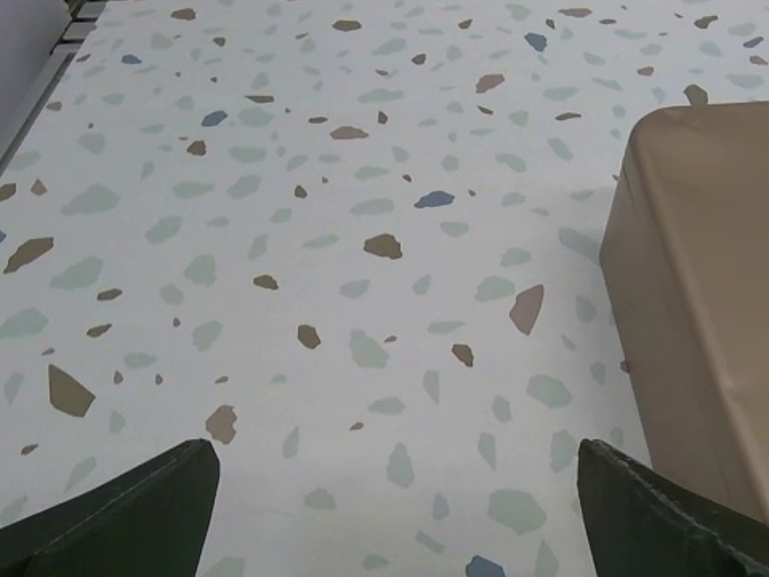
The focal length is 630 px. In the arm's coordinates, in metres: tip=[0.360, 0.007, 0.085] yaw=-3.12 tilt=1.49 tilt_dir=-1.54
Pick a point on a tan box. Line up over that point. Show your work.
Tan box: at (766, 249)
Going straight down, the gripper lands at: (419, 560)
Error right in the picture ~ 0.113 m
Error up in the picture ~ 0.072 m
Picture right, in the arm's axes = (cos(yaw), sin(yaw)) = (cos(-3.12), sin(-3.12)) = (-1.000, -0.022)
Picture up, in the arm's axes = (-sin(yaw), cos(yaw)) = (0.022, -1.000)
Move = error right * picture right + error up * picture up = 0.113 * (-1.000, -0.022) + 0.072 * (0.022, -1.000) = (-0.111, -0.074) m
New position = tip + move = (0.360, 0.007) + (-0.111, -0.074) = (0.249, -0.067) m
Length of the move = sqrt((-0.111)**2 + (-0.074)**2) = 0.133 m
Lined up to begin with (within 0.02 m)? 0.133 >= 0.02, so no
